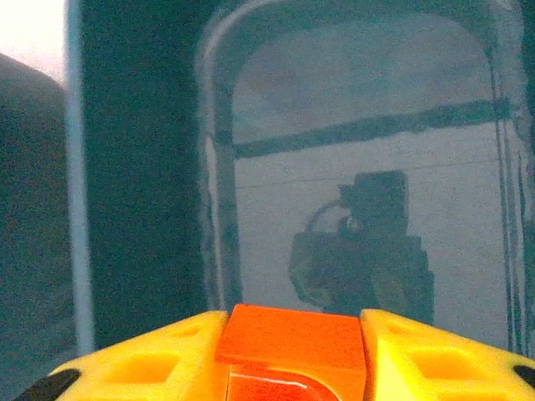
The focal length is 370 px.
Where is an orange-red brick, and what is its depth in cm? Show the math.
Position in the image: (294, 340)
Endpoints: (217, 359), (365, 359)
Size in pixels = 365 - 217 = 148 px
True size: about 3.1 cm
Distance from the camera = focal length * true size / size in pixels = 370 * 3.1 / 148 = 7.8 cm
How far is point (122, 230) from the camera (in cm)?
12.5
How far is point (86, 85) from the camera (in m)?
0.113
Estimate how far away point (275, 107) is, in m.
0.162
